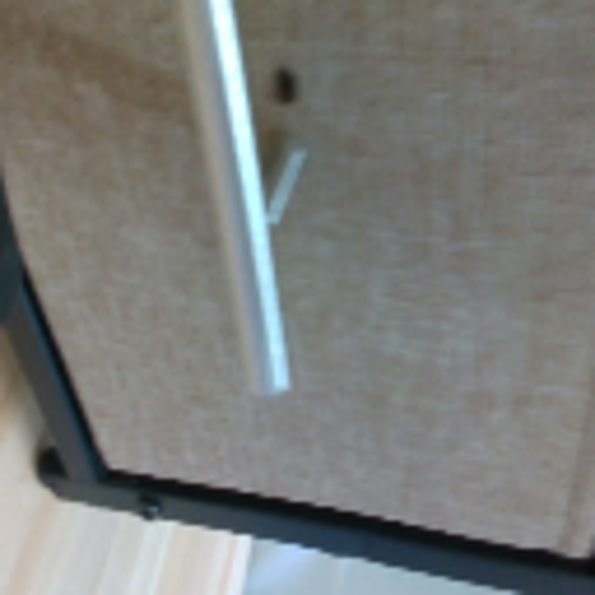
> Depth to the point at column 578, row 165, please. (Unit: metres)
Approx. 0.128 metres.
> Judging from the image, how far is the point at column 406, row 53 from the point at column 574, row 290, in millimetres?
Approx. 62 millimetres.
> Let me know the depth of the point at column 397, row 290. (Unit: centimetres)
Approx. 15.7 centimetres.
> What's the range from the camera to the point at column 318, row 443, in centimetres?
Approx. 19.9 centimetres.
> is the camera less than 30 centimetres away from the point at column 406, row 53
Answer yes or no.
Yes.
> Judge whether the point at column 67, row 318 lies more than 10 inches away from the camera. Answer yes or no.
No.
